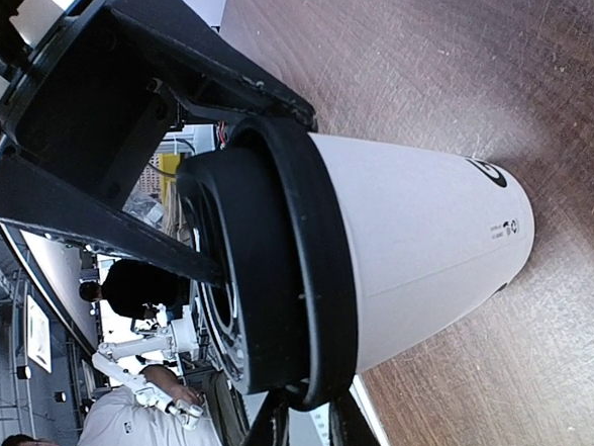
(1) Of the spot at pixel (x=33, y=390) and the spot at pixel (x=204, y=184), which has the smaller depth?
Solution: spot at pixel (x=204, y=184)
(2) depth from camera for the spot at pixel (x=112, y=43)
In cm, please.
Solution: 9.7
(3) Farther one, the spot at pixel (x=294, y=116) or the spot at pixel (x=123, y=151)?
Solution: spot at pixel (x=123, y=151)
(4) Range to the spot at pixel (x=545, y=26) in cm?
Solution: 9.9
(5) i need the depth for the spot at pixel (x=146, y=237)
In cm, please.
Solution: 8.1
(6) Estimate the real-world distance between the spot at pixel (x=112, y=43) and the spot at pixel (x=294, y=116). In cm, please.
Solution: 7.2
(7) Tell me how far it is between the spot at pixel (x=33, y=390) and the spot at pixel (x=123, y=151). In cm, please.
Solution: 491.8
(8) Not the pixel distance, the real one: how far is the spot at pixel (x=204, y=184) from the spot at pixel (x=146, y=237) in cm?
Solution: 2.1
